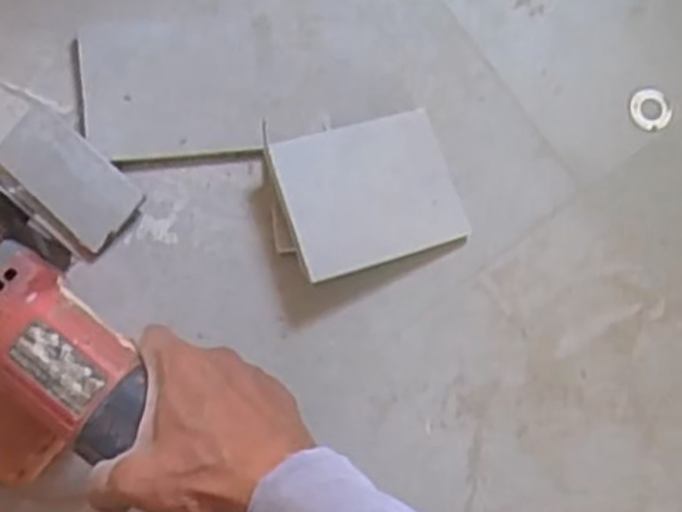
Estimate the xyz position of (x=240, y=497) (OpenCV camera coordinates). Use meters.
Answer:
(-0.044, 0.106, 0.383)

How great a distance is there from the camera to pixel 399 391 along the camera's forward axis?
0.585 meters

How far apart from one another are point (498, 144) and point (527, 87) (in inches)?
1.89

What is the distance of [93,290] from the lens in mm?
570

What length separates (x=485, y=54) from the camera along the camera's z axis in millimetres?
624

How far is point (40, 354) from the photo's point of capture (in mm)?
438

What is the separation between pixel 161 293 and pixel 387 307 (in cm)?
15.1

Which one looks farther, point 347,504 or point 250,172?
point 250,172

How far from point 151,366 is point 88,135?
0.203 metres

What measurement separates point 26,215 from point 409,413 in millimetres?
272

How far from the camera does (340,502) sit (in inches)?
14.38

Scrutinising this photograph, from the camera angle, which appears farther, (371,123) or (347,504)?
(371,123)

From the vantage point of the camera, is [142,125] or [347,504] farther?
[142,125]

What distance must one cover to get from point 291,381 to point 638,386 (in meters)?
0.238

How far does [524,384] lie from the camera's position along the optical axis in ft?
1.945

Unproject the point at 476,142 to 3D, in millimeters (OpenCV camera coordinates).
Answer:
(95, -79, 614)

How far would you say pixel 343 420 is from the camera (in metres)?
0.577

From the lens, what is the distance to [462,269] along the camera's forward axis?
1.971ft

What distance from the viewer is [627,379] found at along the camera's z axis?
1.963ft

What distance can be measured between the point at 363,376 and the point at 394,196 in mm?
121

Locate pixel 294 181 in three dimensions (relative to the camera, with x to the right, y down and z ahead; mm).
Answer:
(-30, -48, 562)
